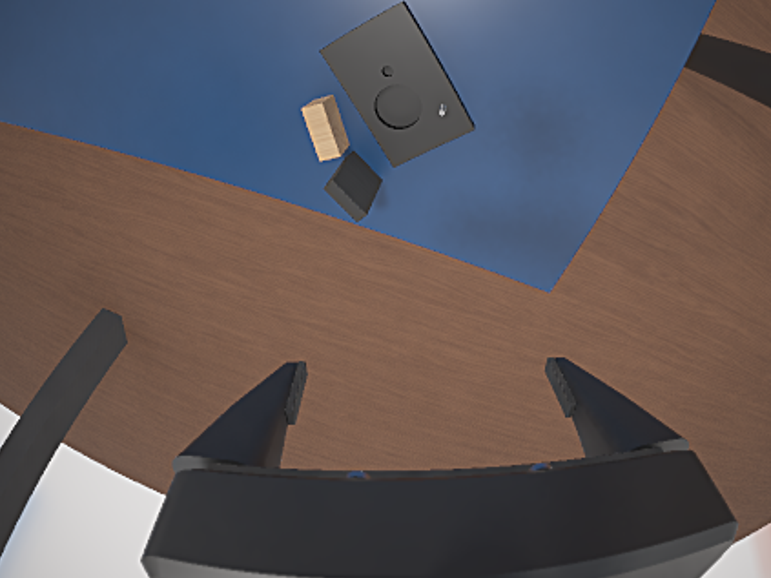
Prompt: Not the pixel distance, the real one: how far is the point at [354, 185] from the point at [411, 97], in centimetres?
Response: About 9.6cm.

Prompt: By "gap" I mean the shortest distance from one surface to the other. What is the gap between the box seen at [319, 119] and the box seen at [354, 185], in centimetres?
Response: About 0.7cm.

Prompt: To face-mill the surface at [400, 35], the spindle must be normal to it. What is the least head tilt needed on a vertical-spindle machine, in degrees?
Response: About 0 deg.

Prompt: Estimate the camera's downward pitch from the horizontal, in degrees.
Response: About 51 deg.

